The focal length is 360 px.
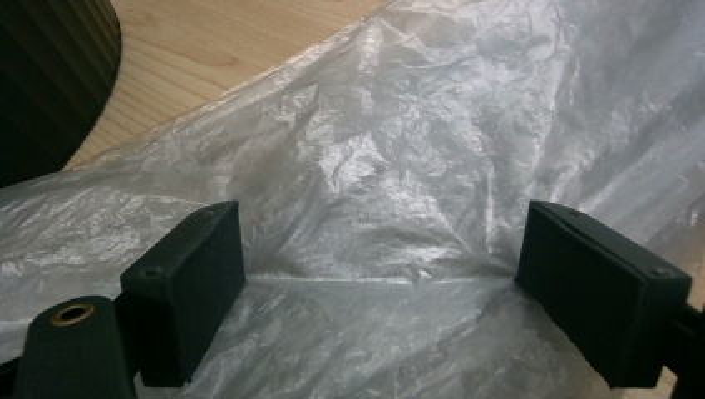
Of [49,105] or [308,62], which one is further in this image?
[308,62]

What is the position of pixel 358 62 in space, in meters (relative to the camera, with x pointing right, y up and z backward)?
(0.003, 0.055, -0.146)

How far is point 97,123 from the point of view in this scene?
0.434ft

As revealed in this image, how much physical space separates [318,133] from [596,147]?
0.095m

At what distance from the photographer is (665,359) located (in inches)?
2.46

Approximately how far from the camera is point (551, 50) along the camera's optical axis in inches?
5.84

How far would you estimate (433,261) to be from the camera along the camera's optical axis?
0.349 ft

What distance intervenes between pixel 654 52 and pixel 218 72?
17.5 centimetres

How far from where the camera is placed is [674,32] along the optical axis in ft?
0.487

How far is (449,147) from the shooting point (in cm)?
12.5

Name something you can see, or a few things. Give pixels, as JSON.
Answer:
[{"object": "clear bag", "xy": [374, 167]}]

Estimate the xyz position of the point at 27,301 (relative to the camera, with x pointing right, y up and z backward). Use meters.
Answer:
(-0.082, -0.026, -0.091)

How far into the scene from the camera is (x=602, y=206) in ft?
0.319

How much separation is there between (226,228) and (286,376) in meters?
0.041

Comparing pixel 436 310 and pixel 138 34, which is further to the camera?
pixel 138 34

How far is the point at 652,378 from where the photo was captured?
0.211ft

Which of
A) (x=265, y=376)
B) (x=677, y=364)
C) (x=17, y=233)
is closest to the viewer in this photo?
(x=677, y=364)

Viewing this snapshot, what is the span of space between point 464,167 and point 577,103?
0.175 feet
